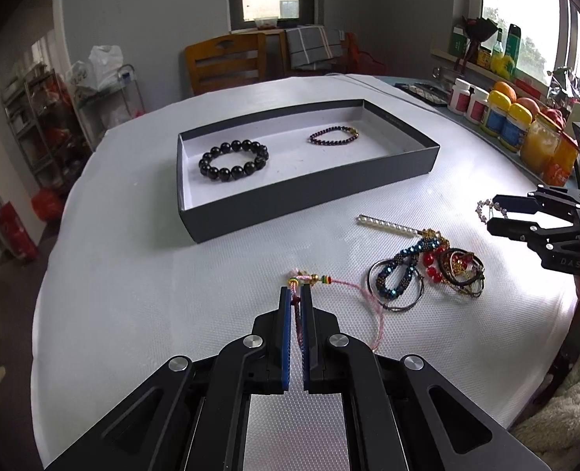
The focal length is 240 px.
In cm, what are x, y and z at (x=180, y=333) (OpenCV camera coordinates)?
(-8.2, 7.3, 15.6)

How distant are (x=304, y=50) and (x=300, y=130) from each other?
100.3 cm

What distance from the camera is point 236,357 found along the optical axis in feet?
0.21

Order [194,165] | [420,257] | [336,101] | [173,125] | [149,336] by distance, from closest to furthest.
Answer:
[149,336] → [420,257] → [194,165] → [336,101] → [173,125]

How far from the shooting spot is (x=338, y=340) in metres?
0.07

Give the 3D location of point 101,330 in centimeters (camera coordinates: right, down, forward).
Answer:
(-16.7, 8.3, 15.2)

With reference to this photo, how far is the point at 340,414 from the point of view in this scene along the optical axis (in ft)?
0.38

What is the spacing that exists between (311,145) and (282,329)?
275 millimetres

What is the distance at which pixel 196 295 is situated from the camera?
17.7 cm

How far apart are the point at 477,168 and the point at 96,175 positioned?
2.109 feet

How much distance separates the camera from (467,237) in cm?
20.1

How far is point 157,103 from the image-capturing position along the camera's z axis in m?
1.03

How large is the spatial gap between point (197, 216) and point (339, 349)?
158 mm

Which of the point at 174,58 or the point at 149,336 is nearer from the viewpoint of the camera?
the point at 149,336

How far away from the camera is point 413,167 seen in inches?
9.81

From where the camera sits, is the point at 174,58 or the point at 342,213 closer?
the point at 342,213

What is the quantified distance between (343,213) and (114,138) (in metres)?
0.54

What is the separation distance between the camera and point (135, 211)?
24.6cm

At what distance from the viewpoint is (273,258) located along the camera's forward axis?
0.648ft

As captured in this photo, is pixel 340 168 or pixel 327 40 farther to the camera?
pixel 327 40

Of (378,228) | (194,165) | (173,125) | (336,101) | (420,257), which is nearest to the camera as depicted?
(420,257)

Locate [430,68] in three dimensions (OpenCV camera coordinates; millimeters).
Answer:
(687, -825, 824)

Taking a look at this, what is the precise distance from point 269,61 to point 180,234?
1211 millimetres
